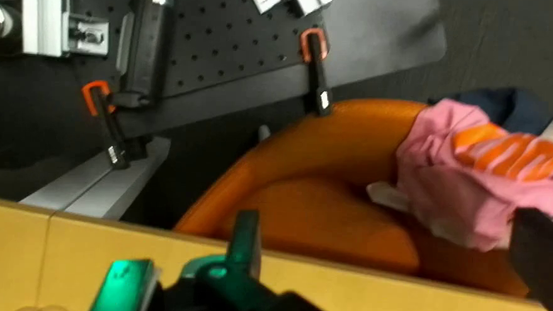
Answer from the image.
The distance between the lens and the surface at 58,30 is 545 millimetres.
The distance between the lens and the surface at 416,35 is 599 millimetres.
The distance between the lens and the surface at 36,176 is 1366 millimetres.
The distance between the lens and the surface at 458,2 is 1336 millimetres.
